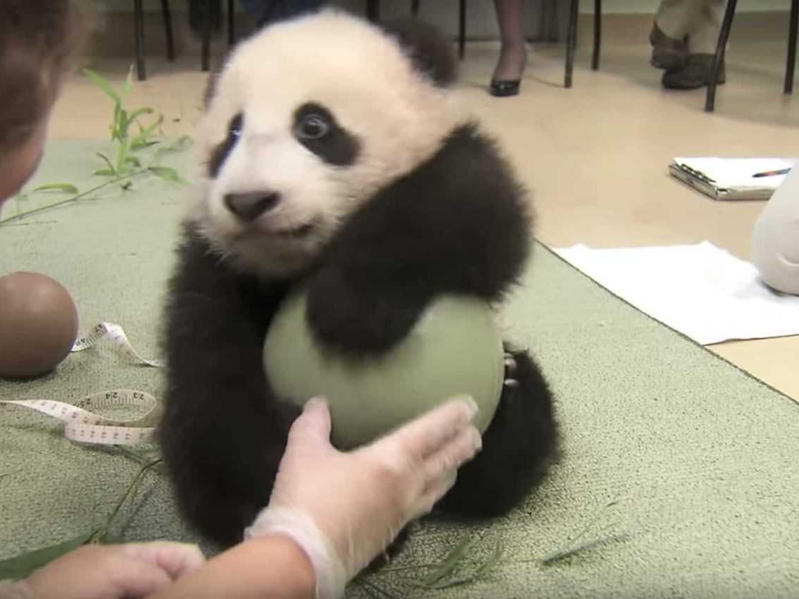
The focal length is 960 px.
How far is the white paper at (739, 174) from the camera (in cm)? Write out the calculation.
Endpoints: (668, 167), (793, 166)
Physical span ≈ 30.6 cm
Apparent span = √((793 − 668)² + (167 − 166)²) = 125 px
Distance from the camera = focal length × physical span ÷ apparent span = 960 × 30.6 ÷ 125 = 235.0 cm
